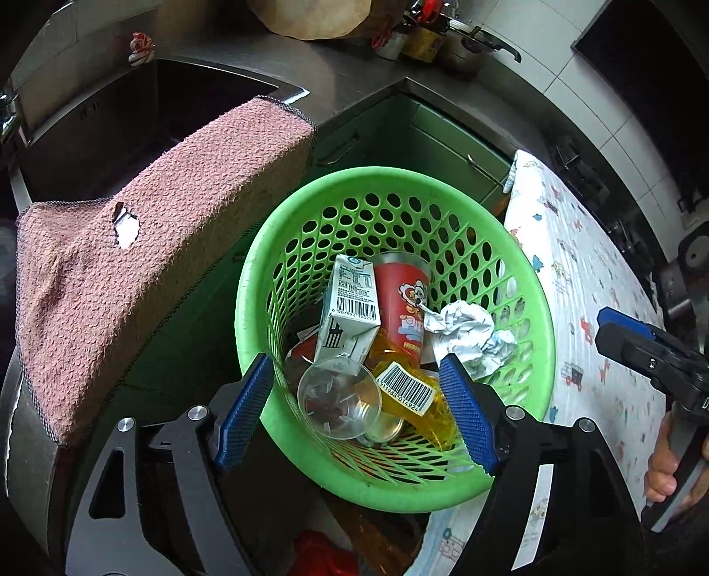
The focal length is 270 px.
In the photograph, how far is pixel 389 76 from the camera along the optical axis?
1.403 feet

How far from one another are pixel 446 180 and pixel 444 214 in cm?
44.0

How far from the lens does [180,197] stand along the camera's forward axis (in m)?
0.18

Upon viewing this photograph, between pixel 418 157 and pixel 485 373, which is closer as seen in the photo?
pixel 485 373

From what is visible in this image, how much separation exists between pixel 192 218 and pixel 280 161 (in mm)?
105

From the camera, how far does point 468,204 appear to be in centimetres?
24.8

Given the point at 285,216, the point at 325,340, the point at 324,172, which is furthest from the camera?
the point at 324,172

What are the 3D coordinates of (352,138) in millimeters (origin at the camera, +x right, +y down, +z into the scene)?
(-9, -269, 445)

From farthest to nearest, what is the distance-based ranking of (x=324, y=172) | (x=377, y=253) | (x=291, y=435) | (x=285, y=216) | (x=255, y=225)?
(x=324, y=172) > (x=377, y=253) > (x=255, y=225) > (x=285, y=216) > (x=291, y=435)

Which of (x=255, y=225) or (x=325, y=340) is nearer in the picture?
(x=325, y=340)

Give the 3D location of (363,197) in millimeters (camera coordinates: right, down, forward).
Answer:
(5, -78, 233)

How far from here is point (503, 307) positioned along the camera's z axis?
26.5cm

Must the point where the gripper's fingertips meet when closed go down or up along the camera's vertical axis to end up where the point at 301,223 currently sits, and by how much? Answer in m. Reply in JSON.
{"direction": "up", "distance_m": 0.080}

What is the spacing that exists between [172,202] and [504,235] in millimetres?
307

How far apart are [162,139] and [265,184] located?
0.42 m

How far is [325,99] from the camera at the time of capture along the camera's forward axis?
31.0cm

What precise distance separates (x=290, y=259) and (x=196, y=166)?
126mm

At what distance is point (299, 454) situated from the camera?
0.12 meters

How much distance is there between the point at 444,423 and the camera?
8.02 inches

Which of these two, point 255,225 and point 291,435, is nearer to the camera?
point 291,435

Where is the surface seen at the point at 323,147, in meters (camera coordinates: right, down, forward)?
(-0.048, -0.199, 0.355)

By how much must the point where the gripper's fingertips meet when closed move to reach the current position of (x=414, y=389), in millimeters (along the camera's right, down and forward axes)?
(44, 44, 64)

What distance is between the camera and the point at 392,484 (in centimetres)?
13.0

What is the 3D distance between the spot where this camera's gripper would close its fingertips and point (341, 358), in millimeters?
102

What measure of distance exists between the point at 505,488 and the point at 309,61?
571mm

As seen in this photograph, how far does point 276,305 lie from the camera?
0.682 ft

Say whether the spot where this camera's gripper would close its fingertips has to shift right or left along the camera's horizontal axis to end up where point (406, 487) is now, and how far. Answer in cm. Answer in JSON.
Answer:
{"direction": "right", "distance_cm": 3.0}
